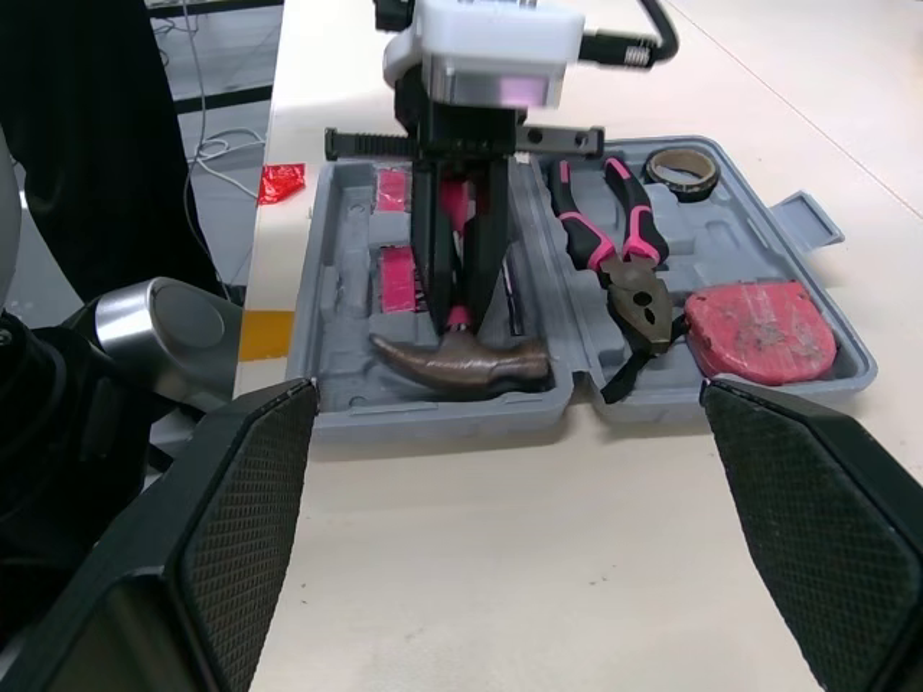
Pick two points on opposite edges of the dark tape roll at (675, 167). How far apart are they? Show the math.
Real size ≈ 4.3 cm
Edge pixels: (652, 153), (711, 189)
Apparent size = √((711 − 652)² + (189 − 153)²) = 69 px
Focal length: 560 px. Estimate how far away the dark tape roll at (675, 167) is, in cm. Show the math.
Depth = focal length × real size / apparent size = 560 × 4.3 / 69 = 34.9 cm
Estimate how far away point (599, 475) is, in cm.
21.5
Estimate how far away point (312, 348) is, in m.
0.255
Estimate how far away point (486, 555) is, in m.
0.197
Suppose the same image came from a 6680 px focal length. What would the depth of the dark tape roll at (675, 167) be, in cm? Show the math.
Depth = focal length × real size / apparent size = 6680 × 4.3 / 69 = 416.3 cm
